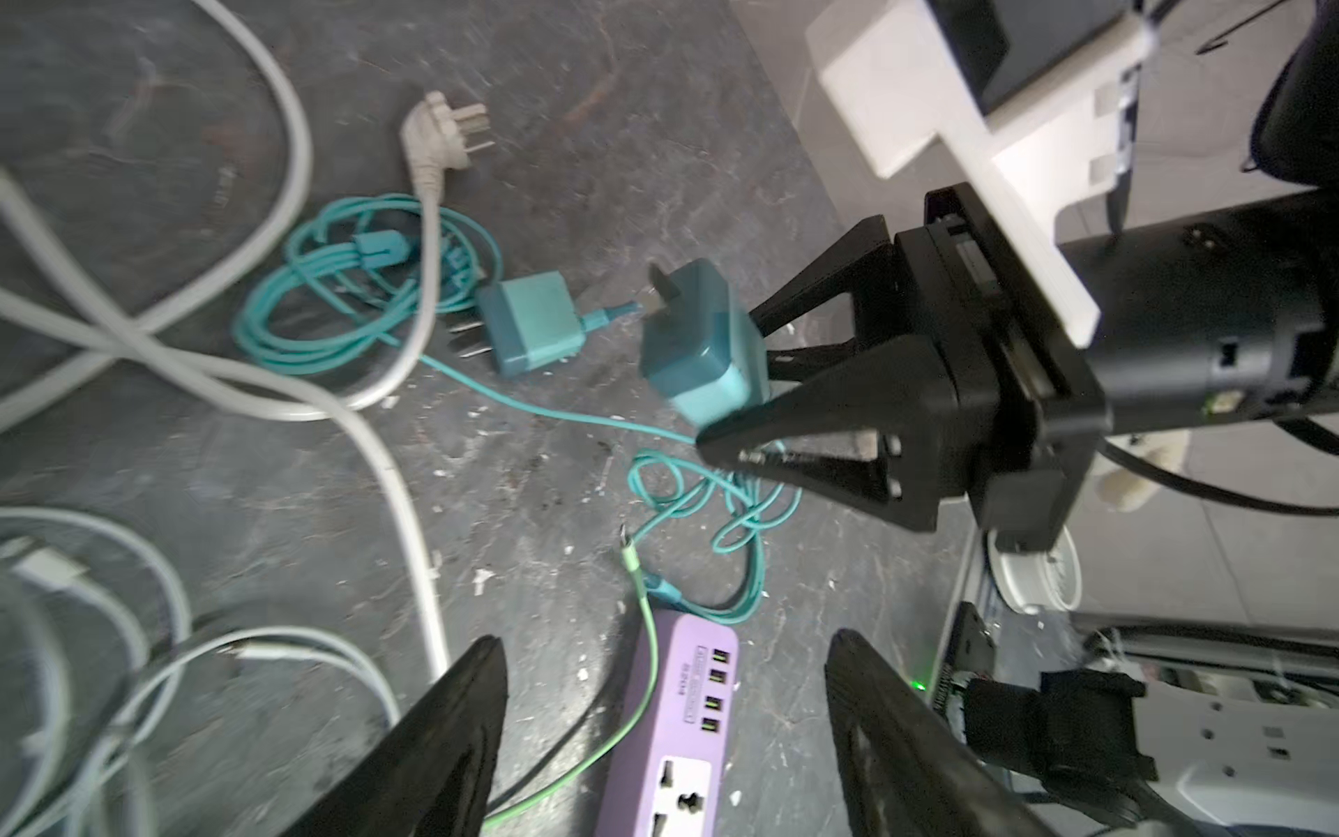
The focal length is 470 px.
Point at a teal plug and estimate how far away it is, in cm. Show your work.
Position in the image: (537, 329)
Edges: (546, 273), (574, 354)
Size in the image = sqrt((574 - 546)**2 + (354 - 273)**2) = 86 px
Actual size ~ 4.3 cm
Depth = focal length * actual size / size in the image = 470 * 4.3 / 86 = 23.5 cm
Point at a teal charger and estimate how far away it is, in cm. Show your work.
Position in the image: (704, 353)
Edges: (668, 275), (726, 415)
Size in the image = sqrt((726 - 668)**2 + (415 - 275)**2) = 152 px
Actual size ~ 4.7 cm
Depth = focal length * actual size / size in the image = 470 * 4.7 / 152 = 14.5 cm
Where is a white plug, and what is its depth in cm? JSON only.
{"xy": [434, 129], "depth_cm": 24.4}
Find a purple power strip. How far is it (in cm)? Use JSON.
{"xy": [662, 789], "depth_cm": 22.7}
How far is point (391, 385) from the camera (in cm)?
20.8
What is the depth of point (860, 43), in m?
0.085
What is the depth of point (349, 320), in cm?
21.7
